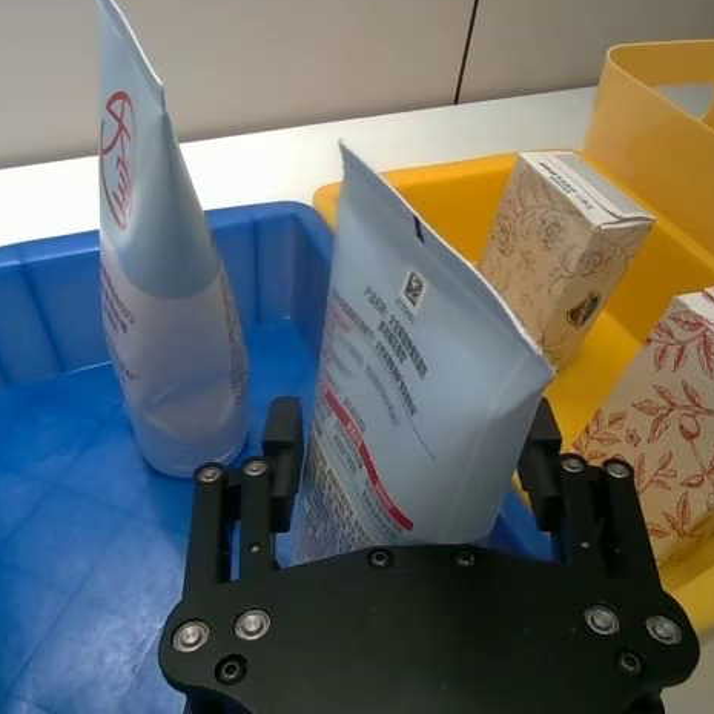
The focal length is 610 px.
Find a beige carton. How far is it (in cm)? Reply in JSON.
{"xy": [567, 246], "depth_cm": 26.5}
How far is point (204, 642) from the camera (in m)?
0.103
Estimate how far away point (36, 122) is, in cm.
38.0
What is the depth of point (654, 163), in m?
0.335
